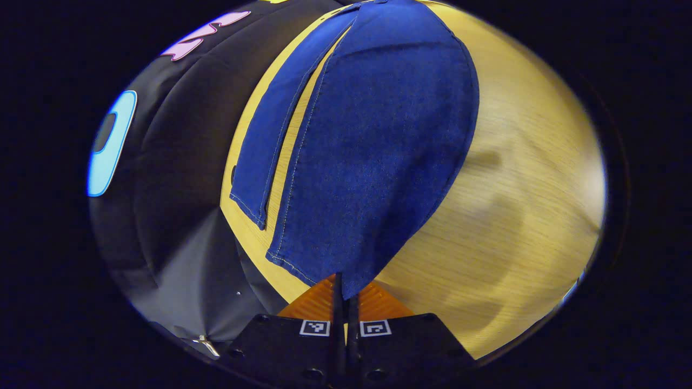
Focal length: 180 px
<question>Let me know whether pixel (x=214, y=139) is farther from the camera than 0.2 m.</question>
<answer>Yes</answer>
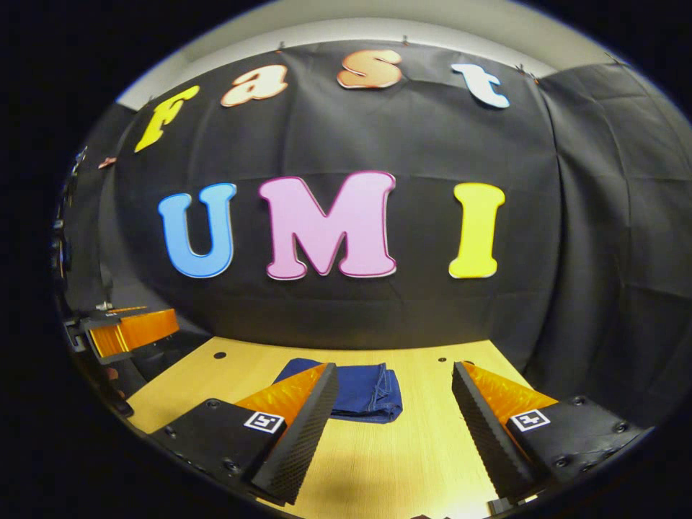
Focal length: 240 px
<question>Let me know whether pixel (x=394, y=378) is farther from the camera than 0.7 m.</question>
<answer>No</answer>
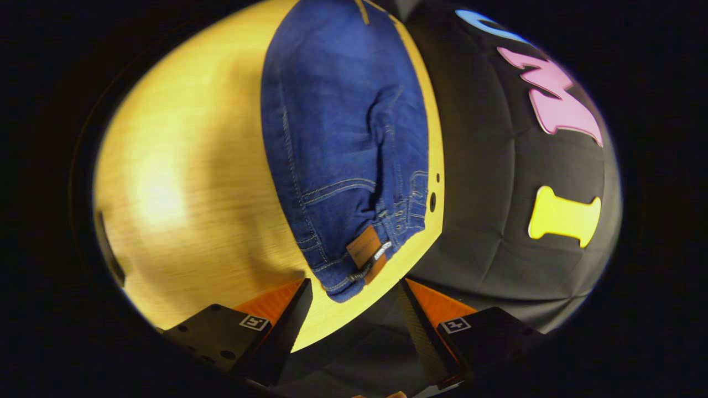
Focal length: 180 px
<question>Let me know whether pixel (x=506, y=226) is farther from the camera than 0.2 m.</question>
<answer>Yes</answer>
